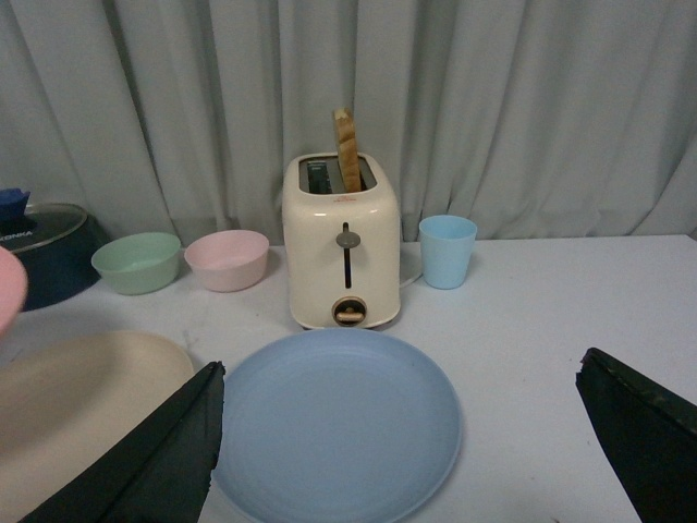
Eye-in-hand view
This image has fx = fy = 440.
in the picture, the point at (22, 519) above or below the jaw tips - below
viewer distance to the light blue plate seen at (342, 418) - 41.3 centimetres
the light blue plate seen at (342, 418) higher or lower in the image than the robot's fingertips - lower
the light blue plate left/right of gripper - left
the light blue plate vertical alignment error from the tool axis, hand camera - 26.3 centimetres down
